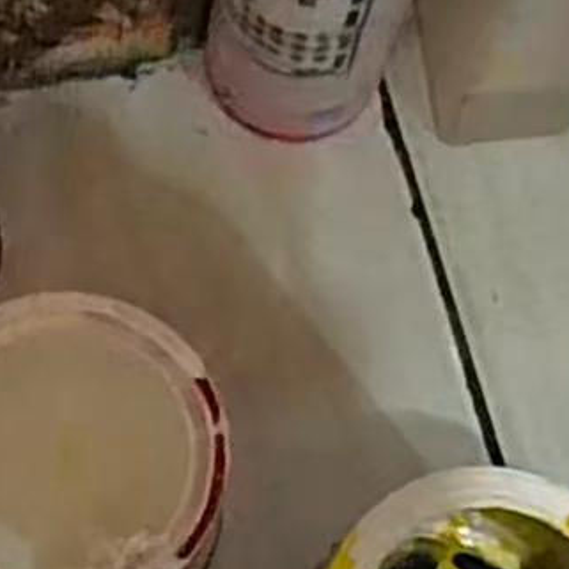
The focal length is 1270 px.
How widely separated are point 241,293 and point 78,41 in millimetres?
134

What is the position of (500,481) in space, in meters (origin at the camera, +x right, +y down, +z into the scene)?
(0.072, 0.066, 0.426)

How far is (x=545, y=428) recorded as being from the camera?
1.878ft

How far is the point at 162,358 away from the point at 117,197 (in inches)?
6.97

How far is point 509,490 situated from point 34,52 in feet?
0.952

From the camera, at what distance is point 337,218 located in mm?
595

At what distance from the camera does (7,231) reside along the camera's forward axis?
0.583 meters

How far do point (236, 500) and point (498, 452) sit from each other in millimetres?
118

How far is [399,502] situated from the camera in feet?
1.378

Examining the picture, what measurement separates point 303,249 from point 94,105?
12.1cm

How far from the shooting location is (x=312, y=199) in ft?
1.957

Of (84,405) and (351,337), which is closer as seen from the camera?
(84,405)

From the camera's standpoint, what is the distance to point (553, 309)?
0.590 metres

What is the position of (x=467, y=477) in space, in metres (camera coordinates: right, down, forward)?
(0.061, 0.065, 0.426)

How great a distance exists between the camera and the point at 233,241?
0.591m

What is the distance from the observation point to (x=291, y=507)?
1.815ft

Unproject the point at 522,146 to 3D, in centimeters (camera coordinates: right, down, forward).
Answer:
(10.9, -6.3, 60.5)

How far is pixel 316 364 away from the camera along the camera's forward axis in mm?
576

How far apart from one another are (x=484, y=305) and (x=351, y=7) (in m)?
0.168

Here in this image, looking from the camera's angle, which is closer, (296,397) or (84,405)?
(84,405)
